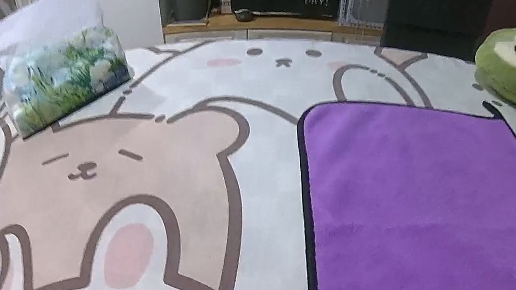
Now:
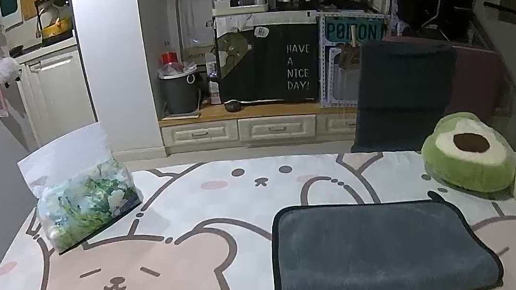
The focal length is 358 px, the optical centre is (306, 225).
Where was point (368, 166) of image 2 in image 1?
[411, 64]
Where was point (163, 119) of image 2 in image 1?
[168, 25]
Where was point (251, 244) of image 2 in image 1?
[268, 126]
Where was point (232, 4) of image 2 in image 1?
out of view
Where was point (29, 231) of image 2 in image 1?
out of view
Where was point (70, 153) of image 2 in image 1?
[51, 17]
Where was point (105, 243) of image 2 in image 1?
[80, 123]
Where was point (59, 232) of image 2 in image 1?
[24, 110]
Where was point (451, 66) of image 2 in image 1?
out of view
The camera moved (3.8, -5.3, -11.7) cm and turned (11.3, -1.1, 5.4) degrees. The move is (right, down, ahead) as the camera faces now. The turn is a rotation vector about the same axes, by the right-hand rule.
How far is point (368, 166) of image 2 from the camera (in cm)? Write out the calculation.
Same point in image 1: (411, 64)
Lens distortion: too large to triangulate
Depth ≈ 64.9 cm
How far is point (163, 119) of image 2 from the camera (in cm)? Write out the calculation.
Same point in image 1: (168, 25)
Lens distortion: too large to triangulate
Depth ≈ 205.9 cm
